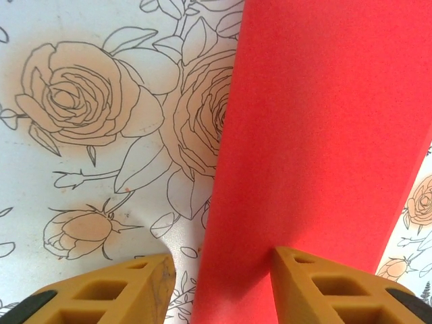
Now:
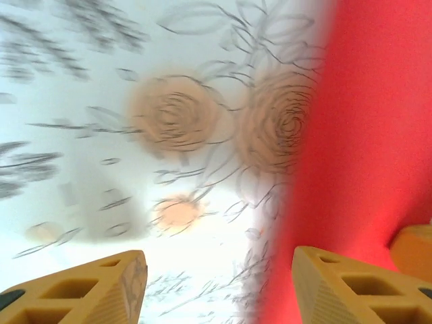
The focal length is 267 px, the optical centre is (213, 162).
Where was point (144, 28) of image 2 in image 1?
out of view
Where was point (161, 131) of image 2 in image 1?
[58, 117]
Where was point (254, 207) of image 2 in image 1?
[189, 219]
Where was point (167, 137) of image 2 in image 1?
[65, 126]
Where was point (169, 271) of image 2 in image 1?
hidden
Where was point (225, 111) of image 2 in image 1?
[148, 94]
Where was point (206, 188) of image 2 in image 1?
[124, 195]
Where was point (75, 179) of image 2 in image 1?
out of view
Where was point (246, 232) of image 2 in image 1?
[181, 250]
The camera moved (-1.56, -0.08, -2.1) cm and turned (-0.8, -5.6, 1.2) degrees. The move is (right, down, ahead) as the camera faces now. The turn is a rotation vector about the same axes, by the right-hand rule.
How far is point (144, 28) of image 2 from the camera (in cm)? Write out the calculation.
Match in image 1: out of view, so can't triangulate
Depth: about 8.1 cm
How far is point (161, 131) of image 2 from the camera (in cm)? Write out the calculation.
Match in image 1: (58, 117)
Lens distortion: small
With the camera's turn undone = (58, 117) rotated by (0.8, 5.6, -1.2) degrees = (90, 118)
Shift in x = 90 - 161 = -71 px
Pixels from centre = 90 - 213 = -123 px
Depth = (focal length * move right - pixels from centre * move ahead) / shift = (267 * (-1.56) - (-123) * (-2.1)) / (-71) = (-416.52 - 258.3) / (-71) = -674.82 / (-71) = 9.5 cm
